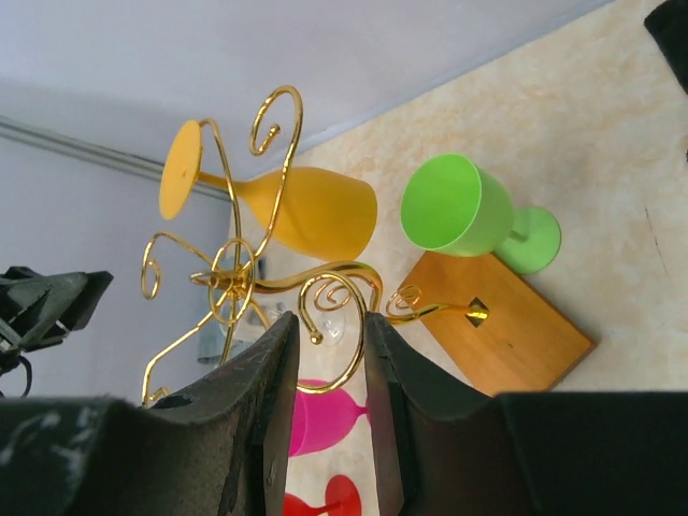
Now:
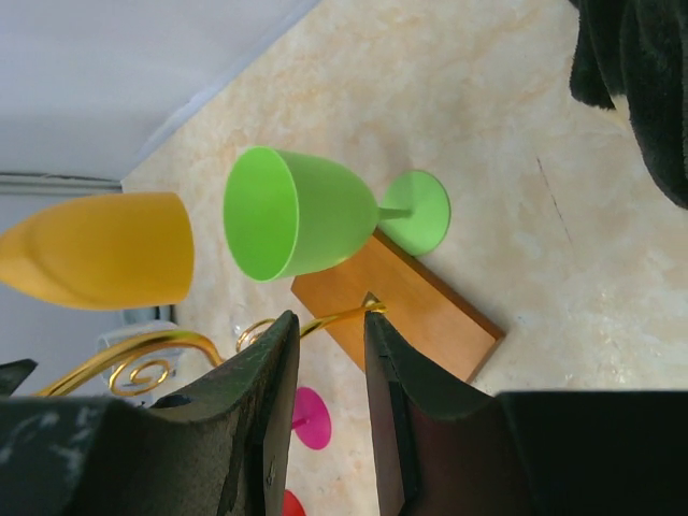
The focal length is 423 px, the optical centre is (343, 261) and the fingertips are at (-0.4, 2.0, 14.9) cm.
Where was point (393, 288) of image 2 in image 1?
[501, 296]
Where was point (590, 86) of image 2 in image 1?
out of view
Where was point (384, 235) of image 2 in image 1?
[496, 255]
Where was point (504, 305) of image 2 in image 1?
[599, 320]
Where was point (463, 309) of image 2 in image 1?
[563, 318]
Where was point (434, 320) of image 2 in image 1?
[535, 326]
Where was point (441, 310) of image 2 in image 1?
[543, 318]
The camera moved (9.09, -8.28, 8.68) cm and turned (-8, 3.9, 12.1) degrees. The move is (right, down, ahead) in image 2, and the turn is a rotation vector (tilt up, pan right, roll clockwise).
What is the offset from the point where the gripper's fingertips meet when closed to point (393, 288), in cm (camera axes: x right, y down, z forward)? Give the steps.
In image 1: (501, 296)
Lens distortion: small
Corrected for the turn = (501, 296) rotated by (8, -3.9, -12.1) degrees = (467, 207)
Shift in y = 207 - 288 = -81 px
Pixels from centre = 207 - 261 = -54 px
Depth = (focal length × move down - pixels from centre × move ahead) / shift = (423 × (-8.28) - (-54) × 8.68) / (-81) = (-3502.44 - (-468.72)) / (-81) = -3033.72 / (-81) = 37.5 cm
Right of the camera = (x - centre x) × depth / focal length = (393 - 343) × 37.5 / 423 = 4.4 cm
Down from the camera = (y - centre y) × depth / focal length = (288 - 261) × 37.5 / 423 = 2.4 cm
Offset = (right, down, depth) - fingertips = (4.4, 2.4, 37.5) - (-0.4, 2.0, 14.9) = (4.8, 0.4, 22.6) cm
Between the fingers? no
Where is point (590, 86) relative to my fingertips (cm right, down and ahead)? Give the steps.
In image 1: out of view, so can't triangulate
Estimated depth ≈ 23.4 cm
Right of the camera ≈ 13.9 cm
Down from the camera ≈ -9.8 cm
Offset = (right, down, depth) - fingertips = (13.9, -9.8, 23.4) - (-0.4, 2.0, 14.9) = (14.3, -11.8, 8.5) cm
Between the fingers? no
